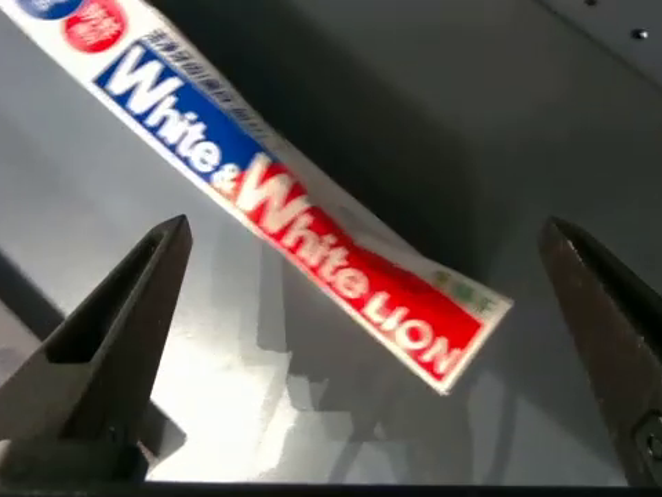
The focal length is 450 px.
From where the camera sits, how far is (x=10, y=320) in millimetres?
186

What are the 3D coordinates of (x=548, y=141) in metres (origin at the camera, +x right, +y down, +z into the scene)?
(0.098, -0.048, 0.207)

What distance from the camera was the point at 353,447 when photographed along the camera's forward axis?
0.586 ft

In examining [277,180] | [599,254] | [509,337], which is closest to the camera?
[599,254]

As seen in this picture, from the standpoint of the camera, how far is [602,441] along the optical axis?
0.185 m

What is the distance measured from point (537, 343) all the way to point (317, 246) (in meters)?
0.107

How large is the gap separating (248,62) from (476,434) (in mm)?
189

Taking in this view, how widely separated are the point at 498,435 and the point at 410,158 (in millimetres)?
121

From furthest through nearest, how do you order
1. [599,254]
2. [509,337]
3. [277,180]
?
[509,337], [277,180], [599,254]

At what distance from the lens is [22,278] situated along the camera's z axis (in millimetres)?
196

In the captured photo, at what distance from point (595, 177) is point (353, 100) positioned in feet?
0.372

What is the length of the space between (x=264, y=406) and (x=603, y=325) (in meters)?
0.129

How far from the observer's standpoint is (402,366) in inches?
7.33

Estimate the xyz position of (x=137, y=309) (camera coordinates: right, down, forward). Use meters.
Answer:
(-0.039, 0.012, 0.093)

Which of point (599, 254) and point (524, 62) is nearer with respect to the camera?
point (599, 254)

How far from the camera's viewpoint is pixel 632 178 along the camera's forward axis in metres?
0.205

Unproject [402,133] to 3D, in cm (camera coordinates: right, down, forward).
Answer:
(3.2, -5.2, 20.8)

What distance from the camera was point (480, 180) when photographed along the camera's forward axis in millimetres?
203

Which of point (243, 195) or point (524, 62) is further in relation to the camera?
point (524, 62)

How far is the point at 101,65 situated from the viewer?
162mm

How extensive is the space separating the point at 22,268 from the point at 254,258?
0.329 ft

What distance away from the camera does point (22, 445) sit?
66 millimetres

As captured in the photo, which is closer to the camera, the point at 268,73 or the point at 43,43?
the point at 43,43
